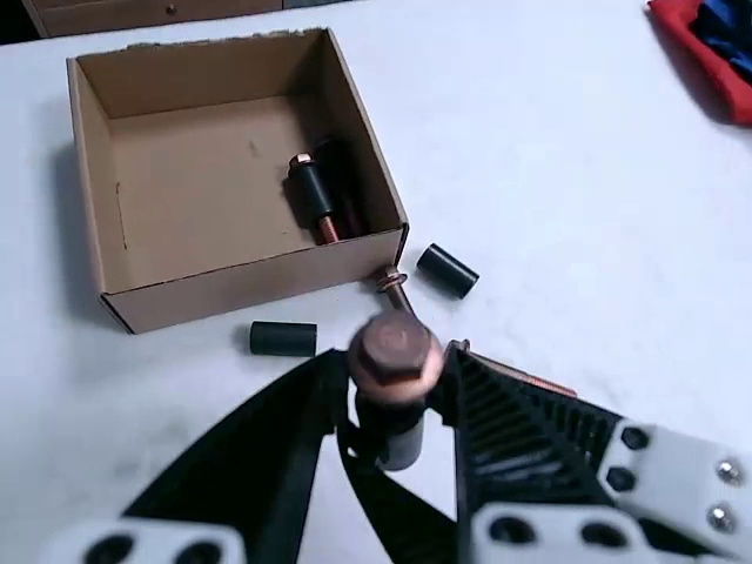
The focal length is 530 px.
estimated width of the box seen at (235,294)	6.0 in
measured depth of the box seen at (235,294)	11.0 in
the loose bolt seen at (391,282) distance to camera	11.9 in
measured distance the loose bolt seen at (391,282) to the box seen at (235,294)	3.4 in
